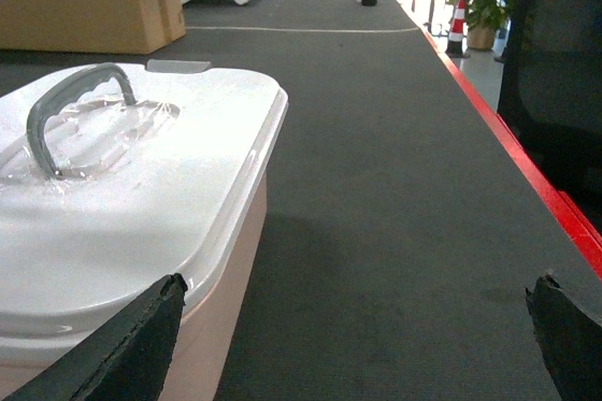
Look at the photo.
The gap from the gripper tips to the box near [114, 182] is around 212 mm.
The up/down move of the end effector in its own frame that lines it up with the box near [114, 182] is 58 mm down.
